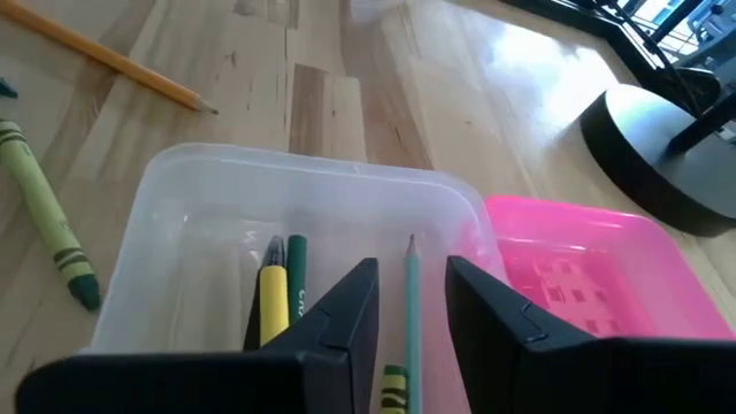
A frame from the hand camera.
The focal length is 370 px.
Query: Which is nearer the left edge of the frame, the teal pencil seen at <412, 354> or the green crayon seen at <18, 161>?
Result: the green crayon
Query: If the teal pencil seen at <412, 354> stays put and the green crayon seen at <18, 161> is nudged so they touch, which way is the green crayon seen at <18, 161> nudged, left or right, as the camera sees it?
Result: right
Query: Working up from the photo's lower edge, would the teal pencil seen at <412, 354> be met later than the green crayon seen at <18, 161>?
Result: no
